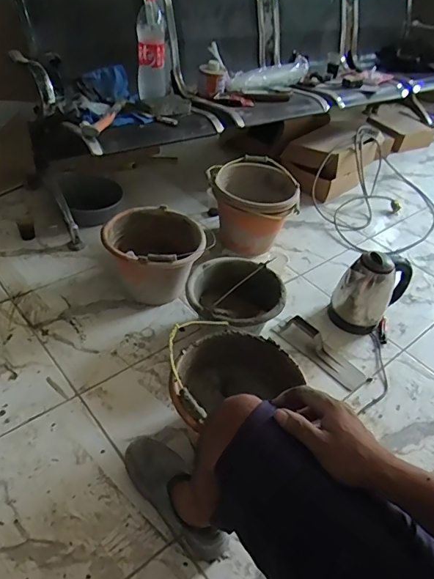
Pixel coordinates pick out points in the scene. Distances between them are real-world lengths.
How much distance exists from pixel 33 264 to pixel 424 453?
1.23 meters

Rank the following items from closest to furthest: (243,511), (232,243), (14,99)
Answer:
(243,511) < (232,243) < (14,99)

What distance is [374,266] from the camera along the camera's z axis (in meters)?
1.18

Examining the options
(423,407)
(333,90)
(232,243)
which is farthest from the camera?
(333,90)

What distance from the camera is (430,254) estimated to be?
1.69 metres

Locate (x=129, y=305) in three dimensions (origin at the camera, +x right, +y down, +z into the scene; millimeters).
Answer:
(-261, 47, 1311)

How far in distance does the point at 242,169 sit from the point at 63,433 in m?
1.03

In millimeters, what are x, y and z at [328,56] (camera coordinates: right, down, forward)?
(562, -1181, 2234)

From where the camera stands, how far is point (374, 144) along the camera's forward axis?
2056 mm

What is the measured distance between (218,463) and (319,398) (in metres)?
0.13

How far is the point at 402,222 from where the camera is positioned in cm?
184.1

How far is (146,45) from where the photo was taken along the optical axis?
1.49 m

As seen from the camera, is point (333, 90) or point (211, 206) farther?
point (333, 90)

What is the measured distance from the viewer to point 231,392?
1.01m

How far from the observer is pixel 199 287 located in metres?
1.22

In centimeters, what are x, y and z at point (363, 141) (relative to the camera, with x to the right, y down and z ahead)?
(64.5, -65.1, 193.2)

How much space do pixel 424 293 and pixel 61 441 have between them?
1.21 meters

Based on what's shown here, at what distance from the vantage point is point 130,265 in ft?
3.87

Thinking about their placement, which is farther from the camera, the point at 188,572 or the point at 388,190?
the point at 388,190

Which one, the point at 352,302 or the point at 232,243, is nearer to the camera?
the point at 352,302

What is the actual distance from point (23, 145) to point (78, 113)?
1.570 ft

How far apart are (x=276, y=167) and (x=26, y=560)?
1319 millimetres

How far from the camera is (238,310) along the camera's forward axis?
120.6cm
